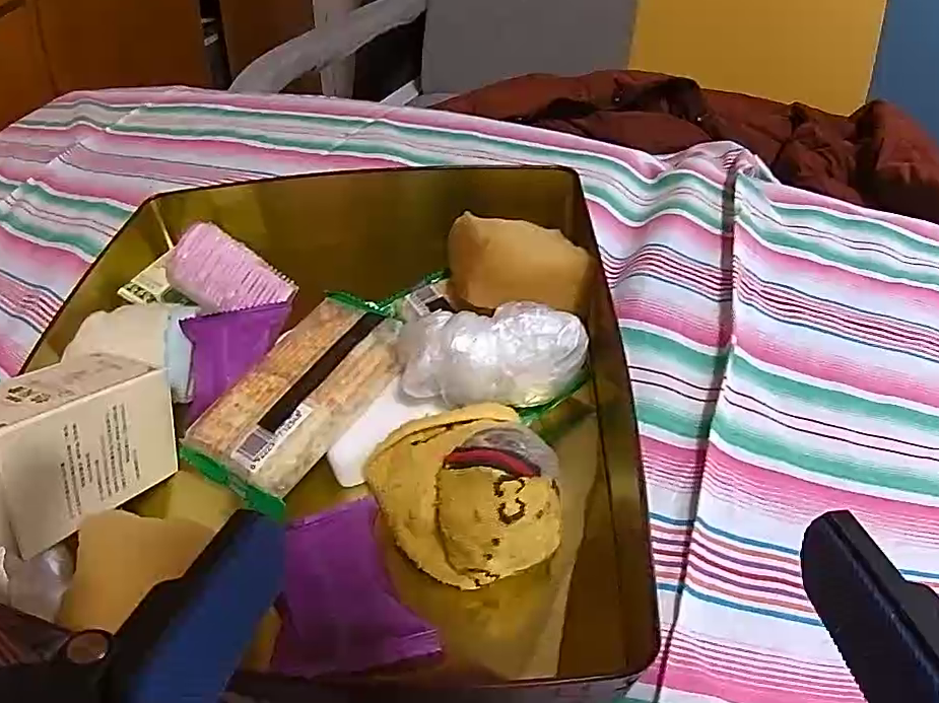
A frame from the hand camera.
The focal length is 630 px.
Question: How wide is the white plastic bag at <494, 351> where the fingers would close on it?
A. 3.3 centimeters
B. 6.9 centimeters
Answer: A

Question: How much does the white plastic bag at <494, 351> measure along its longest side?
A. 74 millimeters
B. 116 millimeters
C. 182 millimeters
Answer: A

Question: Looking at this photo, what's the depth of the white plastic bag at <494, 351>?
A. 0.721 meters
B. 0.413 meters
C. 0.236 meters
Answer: C

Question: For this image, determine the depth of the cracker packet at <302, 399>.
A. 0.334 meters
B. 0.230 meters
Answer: B

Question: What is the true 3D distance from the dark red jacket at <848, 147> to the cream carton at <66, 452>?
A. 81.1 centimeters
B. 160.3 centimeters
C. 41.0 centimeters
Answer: A

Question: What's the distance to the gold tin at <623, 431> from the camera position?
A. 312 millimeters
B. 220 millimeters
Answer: B

